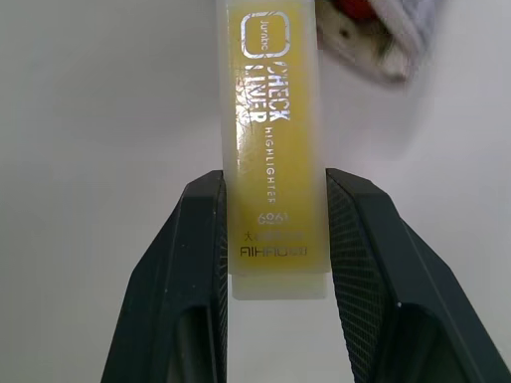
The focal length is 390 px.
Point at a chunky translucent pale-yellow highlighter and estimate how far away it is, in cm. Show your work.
Location: (268, 105)
Edges: (221, 104), (317, 100)
Span in the image = √((317 − 221)² + (104 − 100)²) = 96 px
Real span ≈ 2.2 cm
Depth = focal length × real span ÷ span in the image = 390 × 2.2 ÷ 96 = 8.9 cm
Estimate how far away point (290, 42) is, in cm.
9.2
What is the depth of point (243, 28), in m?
0.09
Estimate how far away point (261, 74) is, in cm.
9.1
